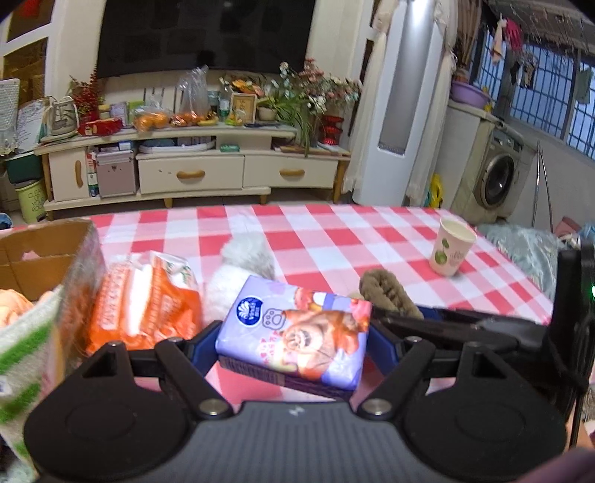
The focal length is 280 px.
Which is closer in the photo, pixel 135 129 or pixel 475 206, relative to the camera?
pixel 135 129

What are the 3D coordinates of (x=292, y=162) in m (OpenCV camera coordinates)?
(-0.019, -0.489, 1.313)

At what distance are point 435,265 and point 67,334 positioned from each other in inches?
18.23

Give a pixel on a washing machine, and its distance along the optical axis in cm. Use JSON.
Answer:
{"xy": [498, 178], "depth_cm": 148.1}

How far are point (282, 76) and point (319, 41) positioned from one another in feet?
1.113

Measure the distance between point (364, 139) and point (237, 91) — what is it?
711 mm

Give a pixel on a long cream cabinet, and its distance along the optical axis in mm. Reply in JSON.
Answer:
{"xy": [193, 171], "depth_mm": 1160}

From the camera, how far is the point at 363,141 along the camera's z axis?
4.392 feet

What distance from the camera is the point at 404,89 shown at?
1.156 metres

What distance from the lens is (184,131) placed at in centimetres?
105.0

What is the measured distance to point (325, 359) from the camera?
10.8 centimetres

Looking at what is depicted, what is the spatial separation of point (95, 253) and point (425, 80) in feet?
5.070

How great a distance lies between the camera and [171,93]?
3.699ft

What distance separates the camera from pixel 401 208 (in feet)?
1.995

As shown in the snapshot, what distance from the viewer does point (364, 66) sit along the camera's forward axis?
1.314 m

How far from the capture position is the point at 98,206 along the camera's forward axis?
1113 mm

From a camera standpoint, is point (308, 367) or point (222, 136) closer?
point (308, 367)

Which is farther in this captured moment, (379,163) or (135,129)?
(379,163)

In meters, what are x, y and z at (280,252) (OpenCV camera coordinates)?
(-0.022, -0.013, 0.387)
